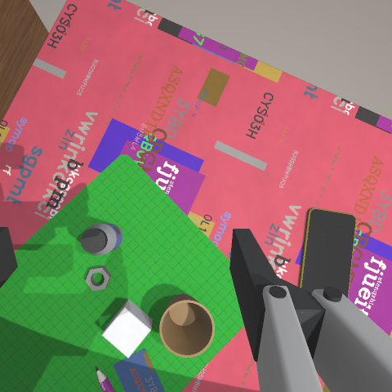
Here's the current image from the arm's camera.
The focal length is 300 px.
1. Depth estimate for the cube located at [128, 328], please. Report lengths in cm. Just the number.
40.4
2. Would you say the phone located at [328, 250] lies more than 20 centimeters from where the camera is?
yes
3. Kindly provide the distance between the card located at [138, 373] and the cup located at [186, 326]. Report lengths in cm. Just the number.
10.2
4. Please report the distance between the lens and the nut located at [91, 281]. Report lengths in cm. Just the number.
44.0
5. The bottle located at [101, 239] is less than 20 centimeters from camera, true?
no
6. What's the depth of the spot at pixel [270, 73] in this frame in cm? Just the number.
51.5
